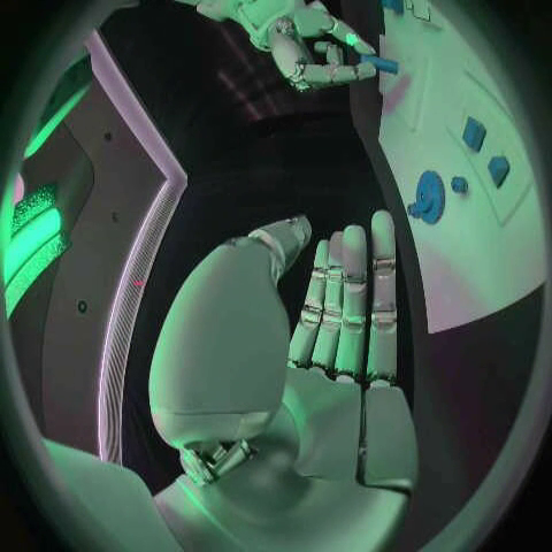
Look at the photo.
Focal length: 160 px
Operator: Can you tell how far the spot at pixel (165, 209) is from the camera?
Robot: 125.6 cm.
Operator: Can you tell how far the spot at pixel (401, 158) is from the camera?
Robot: 21.1 cm.
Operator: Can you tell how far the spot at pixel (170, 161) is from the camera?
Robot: 128.3 cm.
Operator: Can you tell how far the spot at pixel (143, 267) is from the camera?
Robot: 106.8 cm.
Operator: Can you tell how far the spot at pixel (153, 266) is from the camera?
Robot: 117.8 cm.
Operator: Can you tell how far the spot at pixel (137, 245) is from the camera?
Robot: 102.6 cm.
